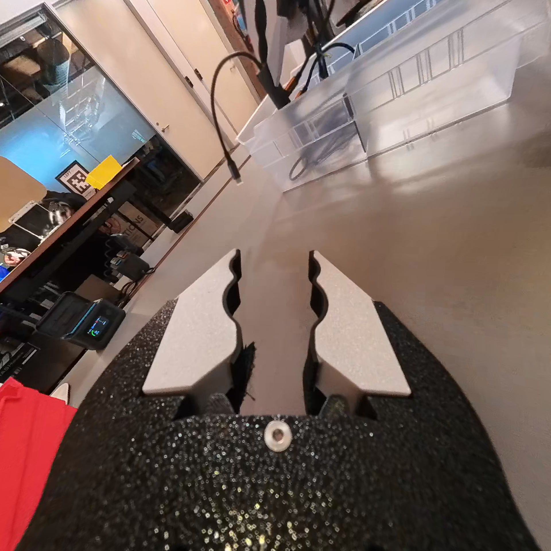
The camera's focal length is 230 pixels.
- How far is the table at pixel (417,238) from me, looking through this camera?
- 18.6 cm from the camera.
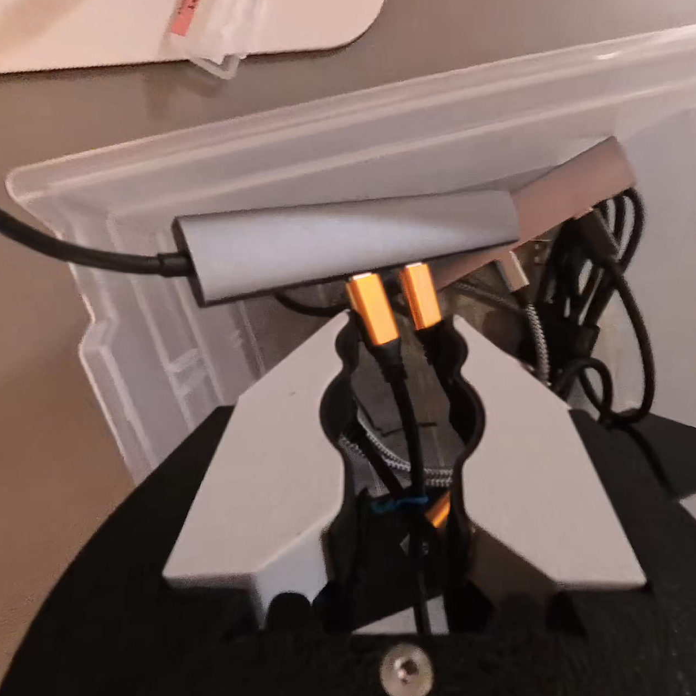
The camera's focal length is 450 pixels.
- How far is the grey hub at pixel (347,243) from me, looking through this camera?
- 12.2 cm from the camera.
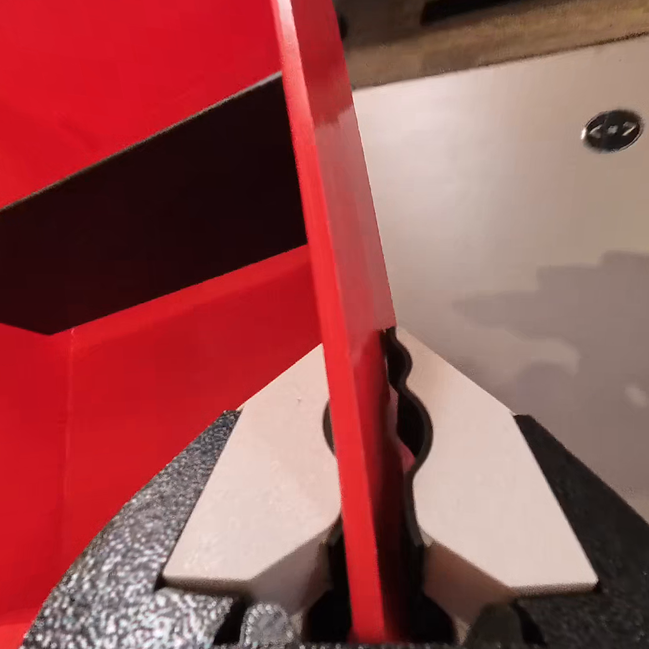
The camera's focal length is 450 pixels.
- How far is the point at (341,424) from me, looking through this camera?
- 8.2 cm from the camera.
